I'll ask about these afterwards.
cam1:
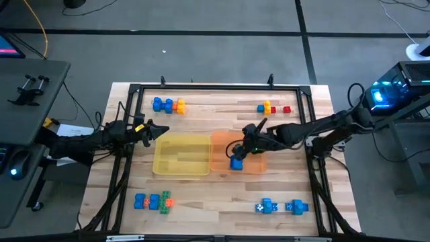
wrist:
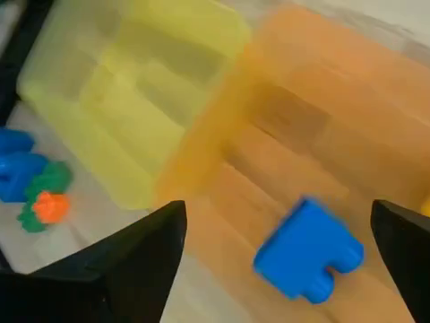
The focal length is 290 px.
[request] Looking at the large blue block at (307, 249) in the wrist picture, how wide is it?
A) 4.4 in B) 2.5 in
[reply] B
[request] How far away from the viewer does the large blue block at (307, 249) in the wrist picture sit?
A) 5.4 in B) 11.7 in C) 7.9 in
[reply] C
